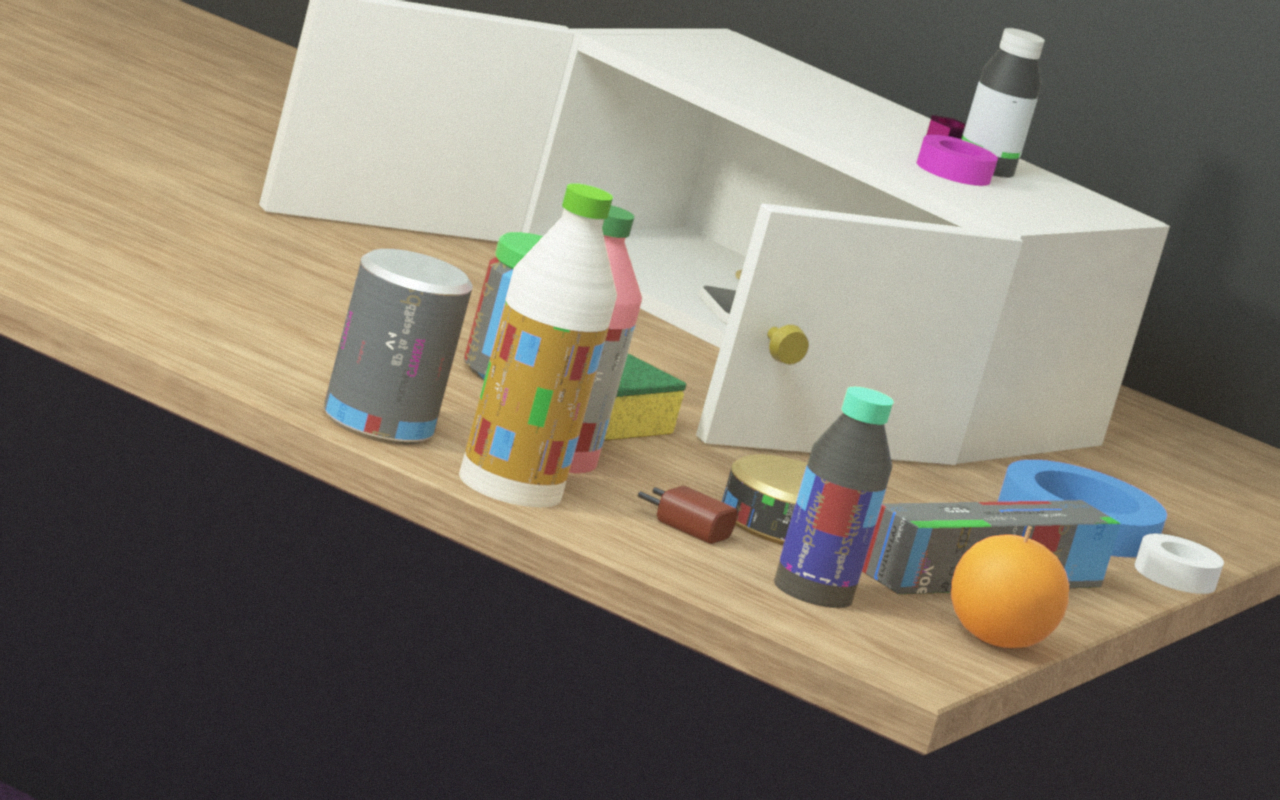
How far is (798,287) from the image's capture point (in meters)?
3.130

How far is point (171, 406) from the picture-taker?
3.009 meters

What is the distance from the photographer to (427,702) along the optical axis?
12.921ft

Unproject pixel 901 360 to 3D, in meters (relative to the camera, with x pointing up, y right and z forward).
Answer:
(0.027, 0.181, 3.194)

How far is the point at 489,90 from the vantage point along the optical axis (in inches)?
135.52

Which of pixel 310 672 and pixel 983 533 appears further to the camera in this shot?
pixel 310 672

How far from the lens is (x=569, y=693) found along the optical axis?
386.8cm

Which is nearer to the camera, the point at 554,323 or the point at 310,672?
the point at 554,323

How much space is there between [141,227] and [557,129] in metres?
0.356

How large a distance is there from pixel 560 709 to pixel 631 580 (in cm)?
103.1

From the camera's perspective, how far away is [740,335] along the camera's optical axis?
10.246 feet

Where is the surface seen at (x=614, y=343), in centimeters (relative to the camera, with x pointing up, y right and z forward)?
(3.7, -1.7, 299.1)

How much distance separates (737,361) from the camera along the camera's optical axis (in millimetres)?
3130

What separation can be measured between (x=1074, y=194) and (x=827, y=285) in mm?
314

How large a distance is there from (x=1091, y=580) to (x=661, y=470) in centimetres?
29.5

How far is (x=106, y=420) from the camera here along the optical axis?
4065 millimetres

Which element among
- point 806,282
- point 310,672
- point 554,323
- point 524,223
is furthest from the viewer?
point 310,672

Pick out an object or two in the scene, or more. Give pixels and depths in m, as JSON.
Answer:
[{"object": "bottle", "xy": [838, 504], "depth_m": 2.871}]
